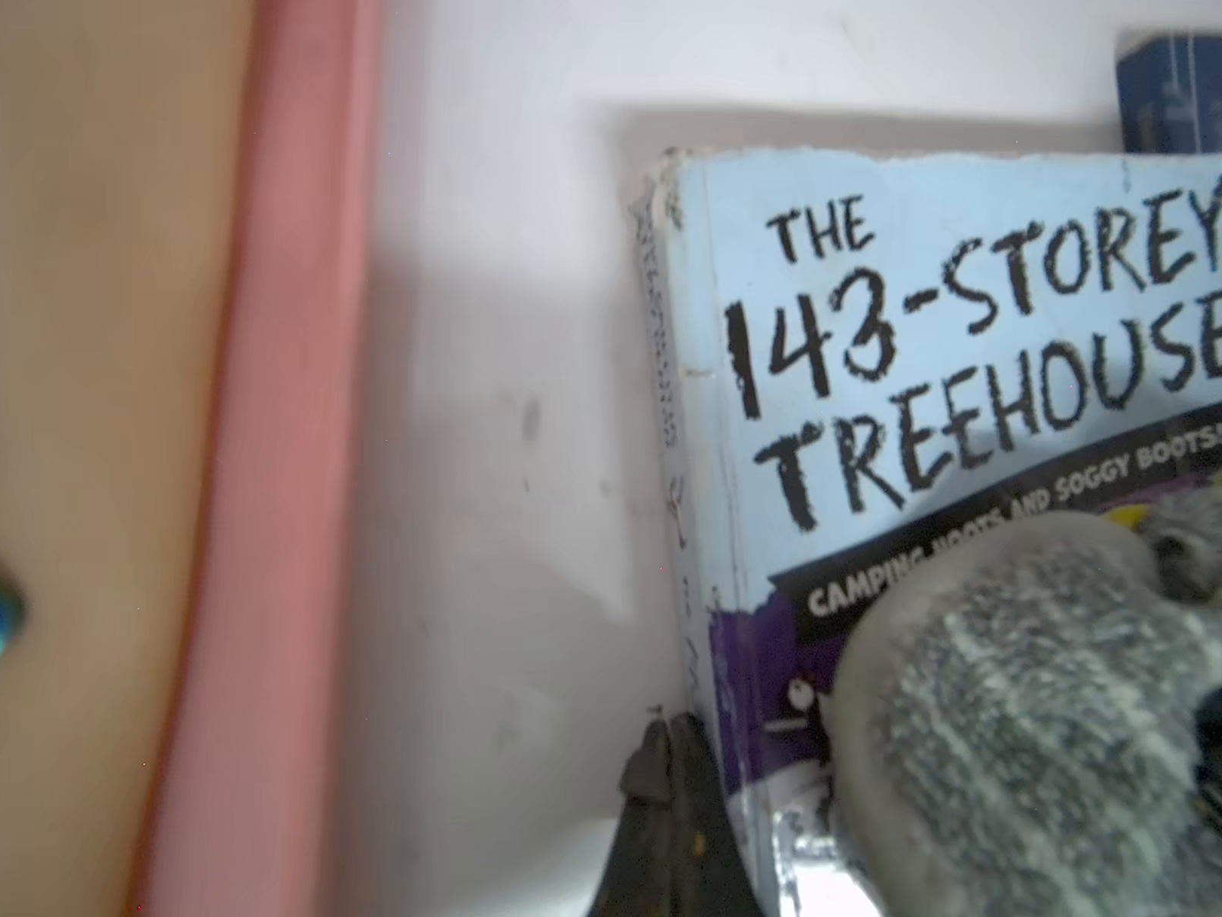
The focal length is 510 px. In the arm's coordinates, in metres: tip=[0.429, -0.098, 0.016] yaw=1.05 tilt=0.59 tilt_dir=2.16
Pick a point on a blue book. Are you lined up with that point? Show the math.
Blue book: pixel (1212, 93)
Going straight down, the gripper lands at: (658, 727)
Offset right in the image ≈ 0.137 m
Offset up in the image ≈ 0.135 m
Image right, in the arm's axes = (cos(yaw), sin(yaw)) = (cos(1.05), sin(1.05)) = (0.498, 0.867)
Image up, in the arm's axes = (-sin(yaw), cos(yaw)) = (-0.867, 0.498)
Move = offset right * image right + offset up * image up = 0.137 * (0.498, 0.867) + 0.135 * (-0.867, 0.498) = (-0.049, 0.186) m
Goal = tip + move = (0.429, -0.098) + (-0.049, 0.186) = (0.380, 0.088) m
Distance to move = sqrt((-0.049)^2 + 0.186^2) = 0.192 m
Lined up (within 0.02 m)? 0.192 >= 0.02, so no
